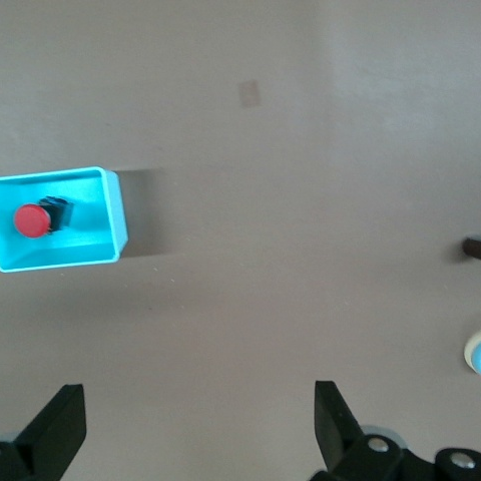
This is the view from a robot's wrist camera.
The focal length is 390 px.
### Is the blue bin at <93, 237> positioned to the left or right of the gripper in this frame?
Relative to the gripper, the blue bin at <93, 237> is on the left.

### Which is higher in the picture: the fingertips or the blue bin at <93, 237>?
The blue bin at <93, 237> is higher in the picture.

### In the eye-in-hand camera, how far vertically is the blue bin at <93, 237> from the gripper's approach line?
Viewed through the wrist-mounted camera, the blue bin at <93, 237> is displaced vertically from the gripper's boresight by 0.041m up.

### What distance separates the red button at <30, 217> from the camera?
The camera is separated from the red button at <30, 217> by 0.425m.

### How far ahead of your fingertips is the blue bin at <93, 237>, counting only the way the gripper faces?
The along-axis distance from the fingertips to the blue bin at <93, 237> works out to 0.350m.

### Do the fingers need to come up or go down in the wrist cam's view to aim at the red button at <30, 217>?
To face the red button at <30, 217> head-on, the arm should shift in its camera frame up.

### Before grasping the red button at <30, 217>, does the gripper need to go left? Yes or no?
Yes.

